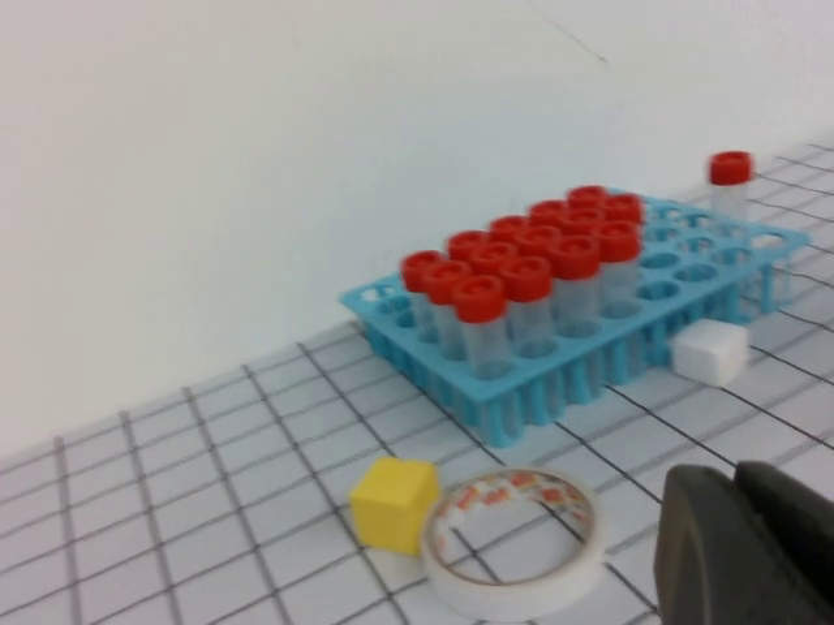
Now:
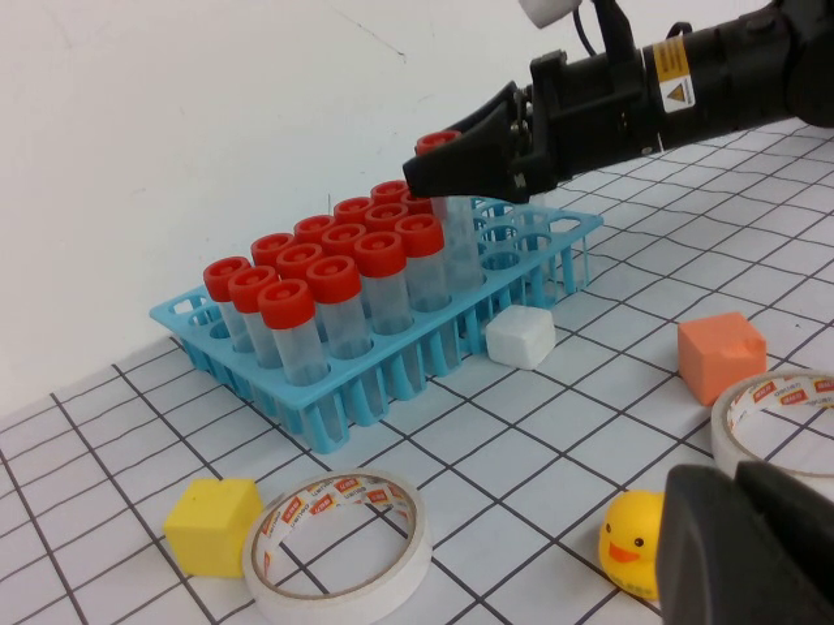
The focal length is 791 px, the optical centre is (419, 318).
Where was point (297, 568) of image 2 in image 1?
[468, 553]
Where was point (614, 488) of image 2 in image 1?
hidden
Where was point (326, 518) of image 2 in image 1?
[499, 510]
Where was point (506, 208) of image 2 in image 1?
[701, 220]
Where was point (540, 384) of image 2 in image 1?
[729, 403]
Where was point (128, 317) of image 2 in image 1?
[317, 300]
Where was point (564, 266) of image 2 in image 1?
[764, 283]
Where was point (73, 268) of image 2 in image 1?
[275, 251]
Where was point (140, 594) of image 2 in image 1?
[320, 558]
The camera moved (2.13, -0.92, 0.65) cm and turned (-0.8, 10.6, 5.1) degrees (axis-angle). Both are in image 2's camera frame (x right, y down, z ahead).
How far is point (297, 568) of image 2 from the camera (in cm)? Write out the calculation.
In image 1: (468, 553)
Lens distortion: small
With the camera's turn undone = (468, 553) rotated by (0.8, -10.6, -5.1) degrees = (342, 543)
Shift in x = 342 - 297 = 45 px
Pixels from centre = 342 - 419 = -77 px
Depth = (focal length * move right - pixels from centre * move ahead) / shift = (791 * 2.13 - (-77) * 0.65) / 45 = (1684.83 - (-50.05)) / 45 = 1734.88 / 45 = 38.6 cm
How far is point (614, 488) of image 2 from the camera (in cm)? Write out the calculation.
In image 1: hidden, so can't triangulate
Estimated depth ~ 39.8 cm
